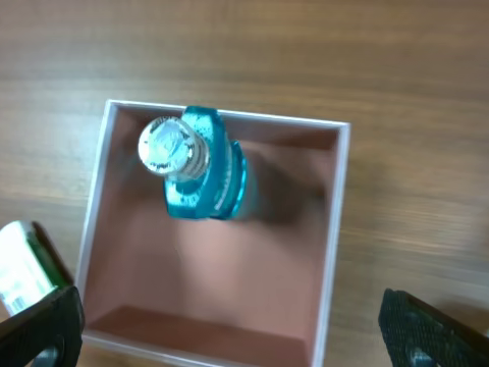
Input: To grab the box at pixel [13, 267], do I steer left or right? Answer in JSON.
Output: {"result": "left"}
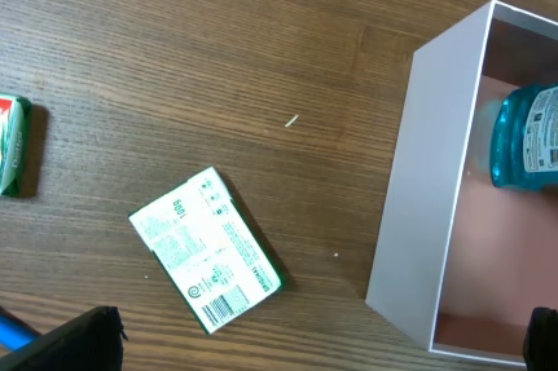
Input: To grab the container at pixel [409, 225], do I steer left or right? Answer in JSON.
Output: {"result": "right"}
